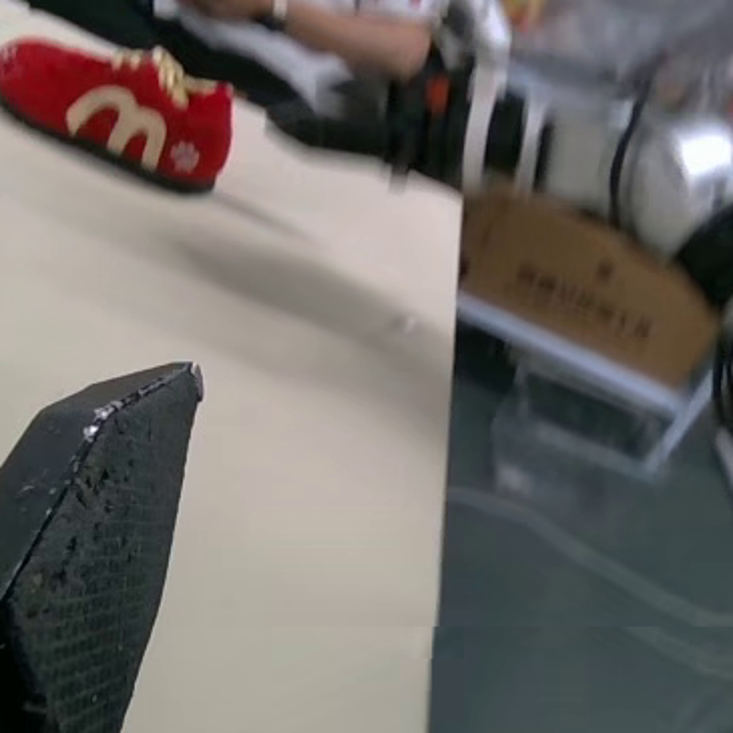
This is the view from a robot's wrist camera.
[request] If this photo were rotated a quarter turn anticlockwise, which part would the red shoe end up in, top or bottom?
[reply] bottom
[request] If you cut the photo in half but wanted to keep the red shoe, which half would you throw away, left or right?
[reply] right
